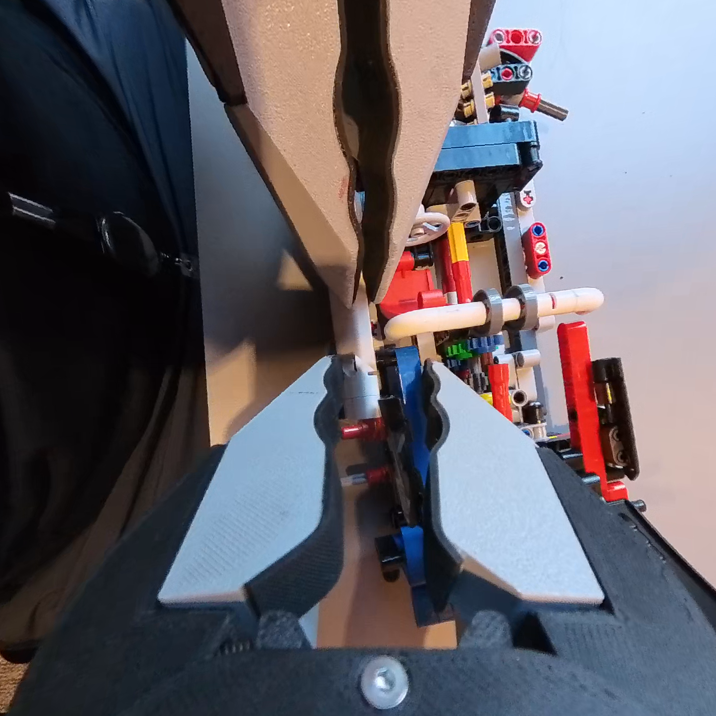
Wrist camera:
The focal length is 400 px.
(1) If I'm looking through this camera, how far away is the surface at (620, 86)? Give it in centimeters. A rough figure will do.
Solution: 22 cm.
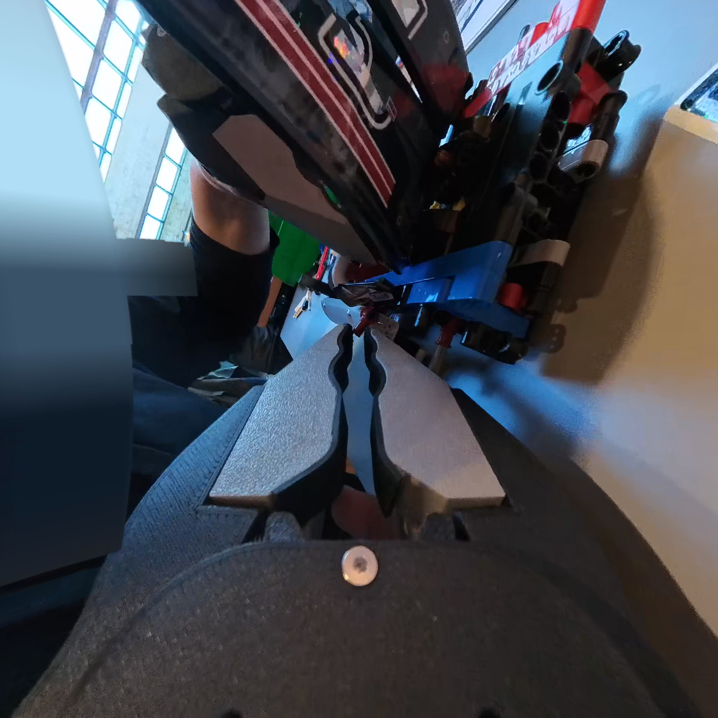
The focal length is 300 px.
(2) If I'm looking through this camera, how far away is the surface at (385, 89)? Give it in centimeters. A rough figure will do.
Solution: 9 cm.
